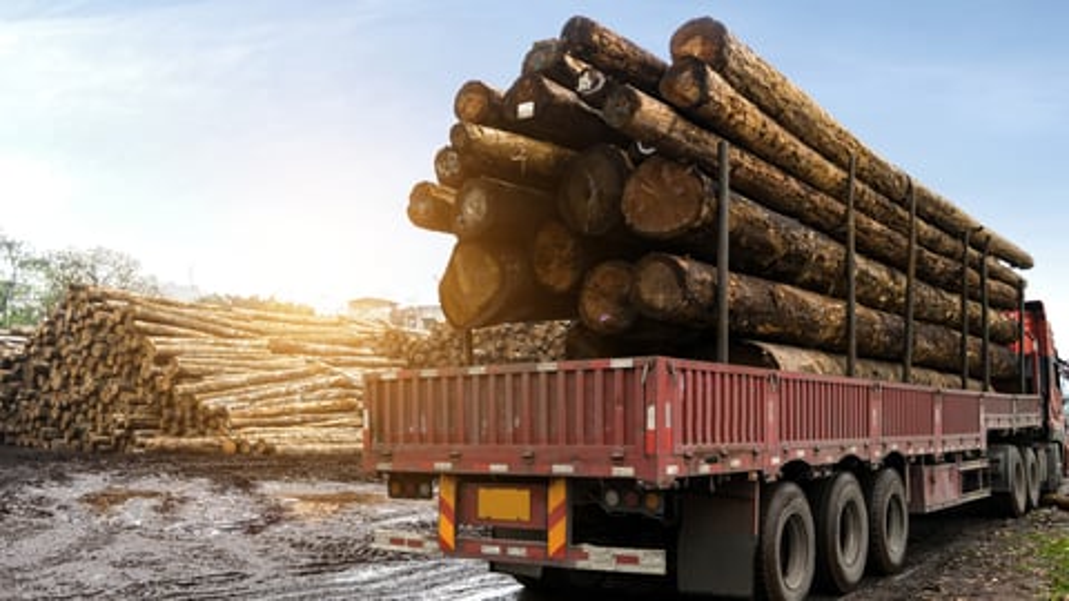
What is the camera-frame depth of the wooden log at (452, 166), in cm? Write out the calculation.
Edge pixels: (449, 146), (449, 187)
True span parallel to the image plane ≈ 35.5 cm
Apparent span = 187 − 146 = 41 px
Focal length ≈ 1100 px
Depth = focal length × true span / apparent span = 1100 × 35.5 / 41 = 952.4 cm
